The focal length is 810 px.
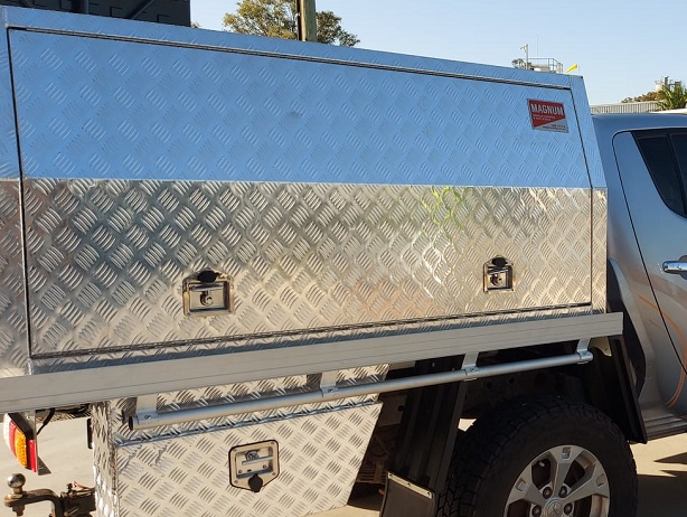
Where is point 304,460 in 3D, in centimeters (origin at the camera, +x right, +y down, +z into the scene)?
(-13, 70, 283)

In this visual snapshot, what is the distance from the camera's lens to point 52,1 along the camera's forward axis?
374cm

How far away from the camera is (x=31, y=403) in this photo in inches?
90.3

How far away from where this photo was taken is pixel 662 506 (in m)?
4.64

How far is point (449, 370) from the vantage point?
10.3 ft

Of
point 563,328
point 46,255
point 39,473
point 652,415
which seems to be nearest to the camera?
point 46,255

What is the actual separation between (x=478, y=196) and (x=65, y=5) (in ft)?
6.89

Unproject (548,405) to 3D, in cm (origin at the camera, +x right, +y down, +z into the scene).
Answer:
(83, 60, 329)

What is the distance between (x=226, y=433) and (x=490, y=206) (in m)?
1.36

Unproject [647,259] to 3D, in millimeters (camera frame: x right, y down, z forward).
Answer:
(1461, 3, 3908)

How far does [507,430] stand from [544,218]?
881 mm

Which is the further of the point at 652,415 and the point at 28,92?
the point at 652,415

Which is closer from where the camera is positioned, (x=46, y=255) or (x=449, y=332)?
(x=46, y=255)

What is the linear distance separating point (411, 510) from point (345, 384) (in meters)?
0.68

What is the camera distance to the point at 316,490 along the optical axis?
2.88m

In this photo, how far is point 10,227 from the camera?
2.29m

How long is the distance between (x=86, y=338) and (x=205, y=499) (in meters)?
0.68

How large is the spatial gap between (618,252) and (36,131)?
265cm

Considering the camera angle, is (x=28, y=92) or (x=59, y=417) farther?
(x=59, y=417)

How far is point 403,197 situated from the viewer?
300 centimetres

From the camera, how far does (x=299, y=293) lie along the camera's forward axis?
2.78 m

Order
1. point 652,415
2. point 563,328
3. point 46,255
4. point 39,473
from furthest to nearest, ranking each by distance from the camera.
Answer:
1. point 652,415
2. point 563,328
3. point 39,473
4. point 46,255

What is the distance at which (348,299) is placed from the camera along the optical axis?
289 cm
